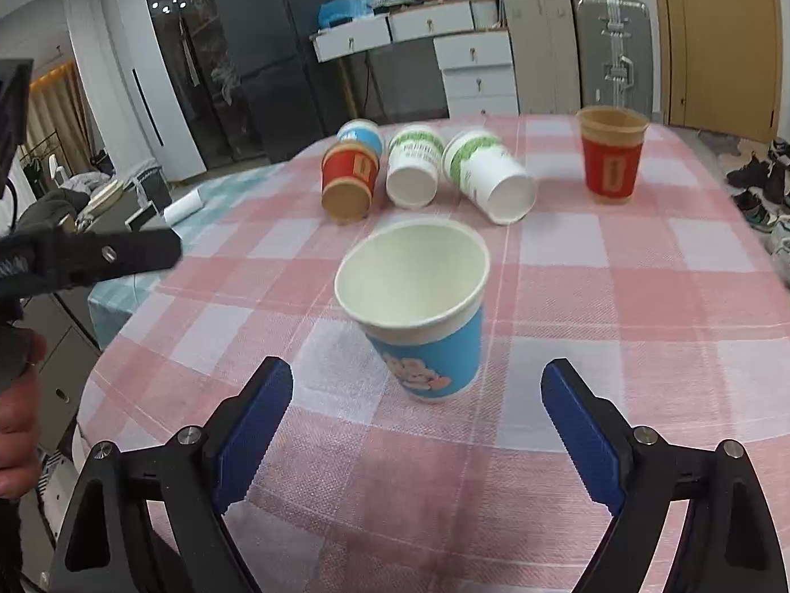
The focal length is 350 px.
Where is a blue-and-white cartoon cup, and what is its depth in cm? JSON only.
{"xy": [412, 282], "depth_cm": 20.0}
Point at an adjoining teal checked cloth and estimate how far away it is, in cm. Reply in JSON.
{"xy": [115, 301], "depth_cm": 58.1}
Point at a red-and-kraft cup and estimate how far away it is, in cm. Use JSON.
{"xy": [610, 131], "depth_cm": 25.9}
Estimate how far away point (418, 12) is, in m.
1.289
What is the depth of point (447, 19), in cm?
128.5
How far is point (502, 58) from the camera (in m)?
1.337
